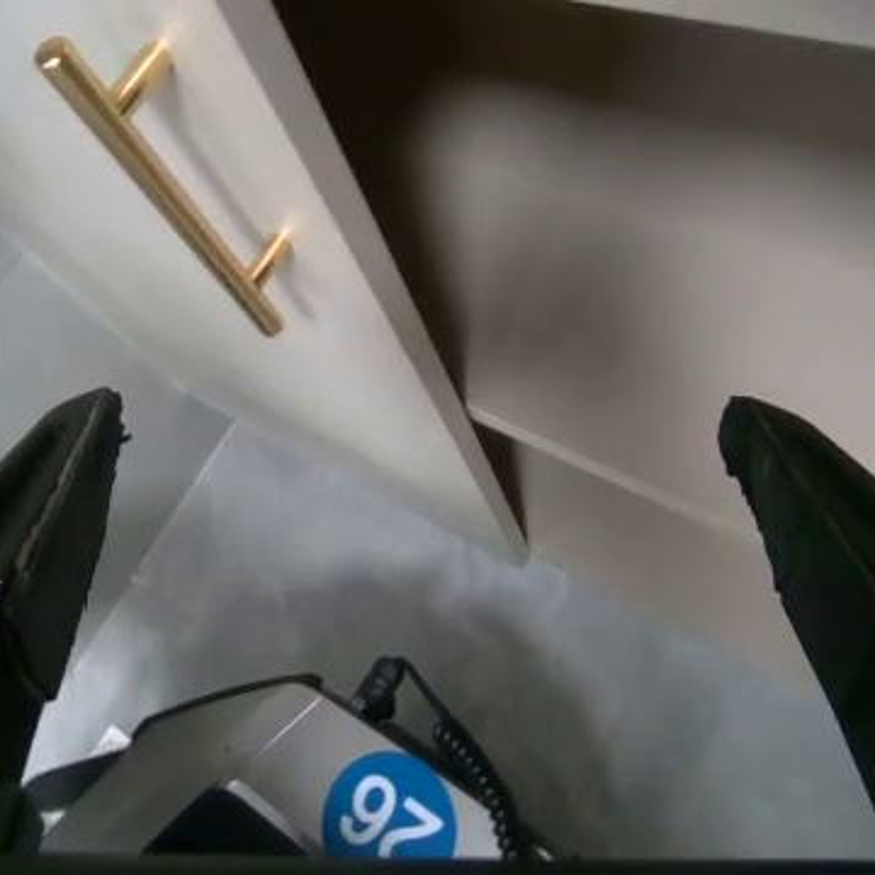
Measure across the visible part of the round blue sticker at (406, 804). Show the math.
Actual size ≈ 9.0 cm
Edges: (326, 804), (450, 804)
Size in pixels = 450 − 326 = 124 px
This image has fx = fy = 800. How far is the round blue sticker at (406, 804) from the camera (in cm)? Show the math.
Depth = focal length × actual size / size in pixels = 800 × 9.0 / 124 = 58.1 cm
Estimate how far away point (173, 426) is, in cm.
88.7
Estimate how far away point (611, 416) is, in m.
0.425
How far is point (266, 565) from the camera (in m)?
0.901
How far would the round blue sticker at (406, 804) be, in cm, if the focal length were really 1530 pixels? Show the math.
Depth = focal length × actual size / size in pixels = 1530 × 9.0 / 124 = 111.0 cm
